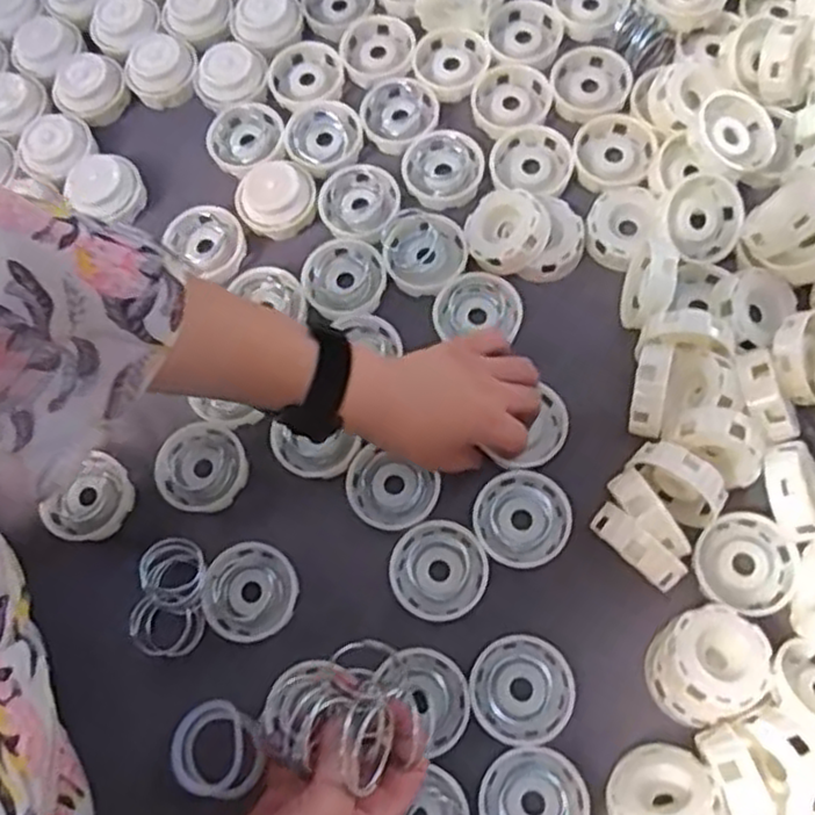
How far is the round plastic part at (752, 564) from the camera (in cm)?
49.0
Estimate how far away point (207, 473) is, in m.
0.542
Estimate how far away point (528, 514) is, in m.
0.502
